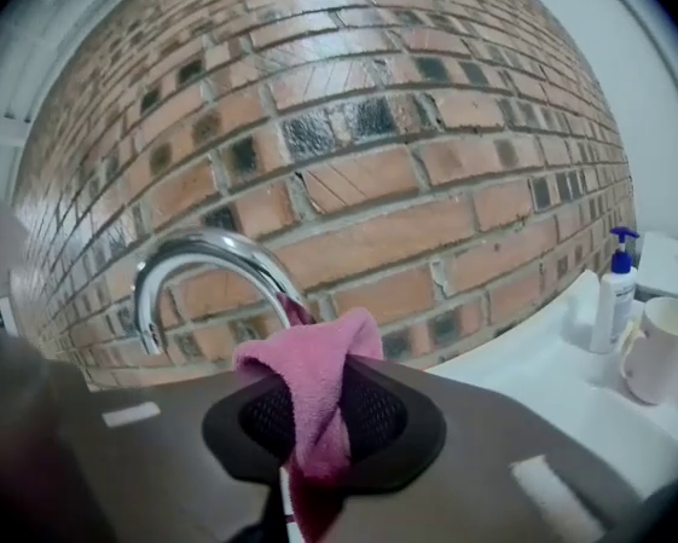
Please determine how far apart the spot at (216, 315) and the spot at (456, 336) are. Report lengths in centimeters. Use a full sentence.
From the spot at (216, 315) to the spot at (456, 336) it is 28.7 cm.
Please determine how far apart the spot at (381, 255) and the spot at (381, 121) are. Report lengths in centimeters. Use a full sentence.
From the spot at (381, 255) to the spot at (381, 121) it is 13.8 cm.
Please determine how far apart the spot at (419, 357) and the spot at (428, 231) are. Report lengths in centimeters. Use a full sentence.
From the spot at (419, 357) to the spot at (428, 231) it is 14.7 cm.
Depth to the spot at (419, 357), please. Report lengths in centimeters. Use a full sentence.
The distance from the camera to the spot at (419, 357) comes out to 20.2 cm.
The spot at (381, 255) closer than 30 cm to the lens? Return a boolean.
true
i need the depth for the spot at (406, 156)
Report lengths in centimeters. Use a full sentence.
The estimated depth of the spot at (406, 156) from the camera is 16.0 cm.
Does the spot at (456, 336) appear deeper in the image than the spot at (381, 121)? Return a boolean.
true
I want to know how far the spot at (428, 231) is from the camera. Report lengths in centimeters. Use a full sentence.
The spot at (428, 231) has a depth from the camera of 17.5 cm.
